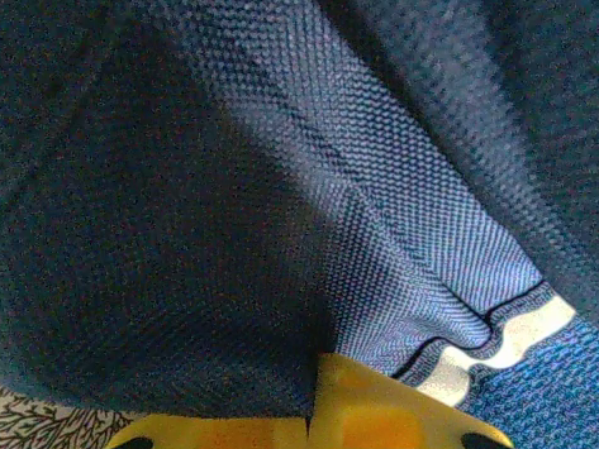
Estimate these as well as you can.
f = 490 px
**how much deeper in the frame is the spot at pixel (357, 386) than the spot at pixel (1, 3)**
roughly 1.1 inches

**How long would a straight line from the spot at pixel (1, 3) to the spot at pixel (200, 433) be?**
roughly 2.3 inches

**Distance between the spot at pixel (151, 435) and the spot at pixel (357, 386) please**
roughly 1.2 inches

